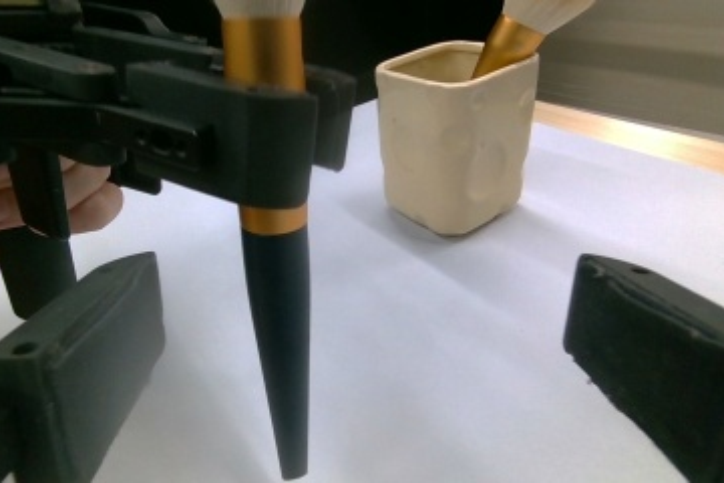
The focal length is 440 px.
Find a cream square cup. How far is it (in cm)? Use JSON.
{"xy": [455, 119], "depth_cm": 24.8}
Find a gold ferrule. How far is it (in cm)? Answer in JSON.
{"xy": [511, 45], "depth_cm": 25.5}
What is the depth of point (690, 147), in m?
0.39
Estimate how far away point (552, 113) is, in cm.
49.5
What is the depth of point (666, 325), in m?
0.08
